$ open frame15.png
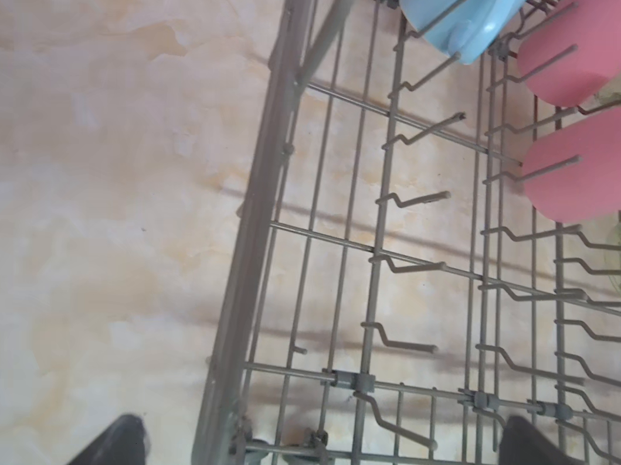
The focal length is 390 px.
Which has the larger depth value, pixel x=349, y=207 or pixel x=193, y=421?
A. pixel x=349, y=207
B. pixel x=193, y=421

A

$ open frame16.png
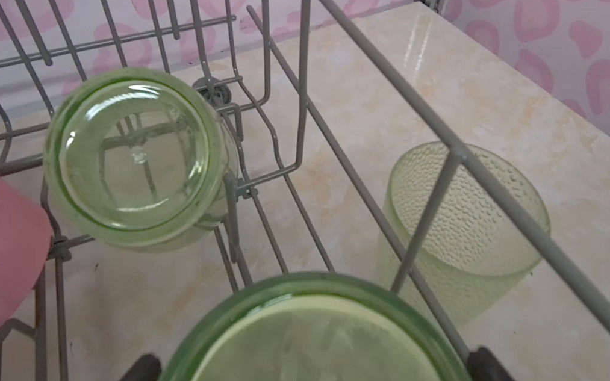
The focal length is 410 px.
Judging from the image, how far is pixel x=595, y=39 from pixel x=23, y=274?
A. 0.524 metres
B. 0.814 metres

A

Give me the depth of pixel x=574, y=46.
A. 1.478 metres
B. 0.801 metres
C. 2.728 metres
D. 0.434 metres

D

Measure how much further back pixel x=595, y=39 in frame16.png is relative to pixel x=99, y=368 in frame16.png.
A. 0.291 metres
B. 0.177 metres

B

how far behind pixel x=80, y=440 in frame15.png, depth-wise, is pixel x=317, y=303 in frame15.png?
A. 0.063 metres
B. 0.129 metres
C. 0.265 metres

A

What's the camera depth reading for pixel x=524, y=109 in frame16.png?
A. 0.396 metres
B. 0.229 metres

A

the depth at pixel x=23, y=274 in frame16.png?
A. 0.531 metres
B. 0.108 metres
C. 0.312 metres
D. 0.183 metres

D

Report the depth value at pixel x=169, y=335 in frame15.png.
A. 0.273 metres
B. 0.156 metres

A

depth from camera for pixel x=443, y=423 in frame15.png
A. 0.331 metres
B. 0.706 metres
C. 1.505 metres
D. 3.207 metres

A

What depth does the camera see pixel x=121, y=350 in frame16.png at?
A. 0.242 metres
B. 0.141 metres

A

